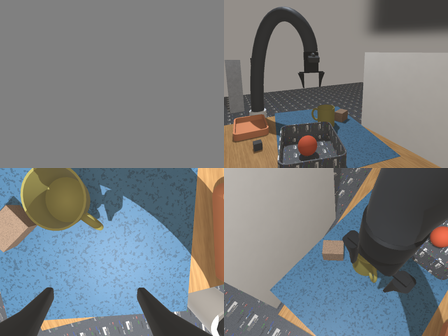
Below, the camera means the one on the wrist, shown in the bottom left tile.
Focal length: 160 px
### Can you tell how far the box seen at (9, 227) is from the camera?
0.25 m.

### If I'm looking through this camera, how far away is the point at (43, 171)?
0.21 m.

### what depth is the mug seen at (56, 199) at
0.29 m.

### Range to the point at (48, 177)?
0.25 m.

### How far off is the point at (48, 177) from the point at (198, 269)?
0.33 m.

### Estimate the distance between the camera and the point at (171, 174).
0.30 m.

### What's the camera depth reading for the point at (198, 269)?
0.35 m.

